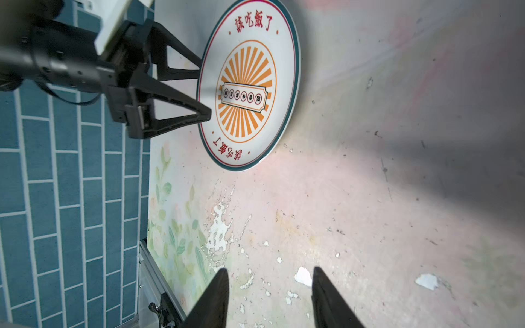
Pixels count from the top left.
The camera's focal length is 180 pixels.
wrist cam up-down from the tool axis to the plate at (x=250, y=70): up 9 centimeters
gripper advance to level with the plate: 18 centimeters
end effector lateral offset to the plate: left 2 centimeters
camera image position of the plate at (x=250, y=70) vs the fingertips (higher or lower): higher
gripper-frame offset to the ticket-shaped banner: left 3 centimeters, up 6 centimeters, forward 18 centimeters
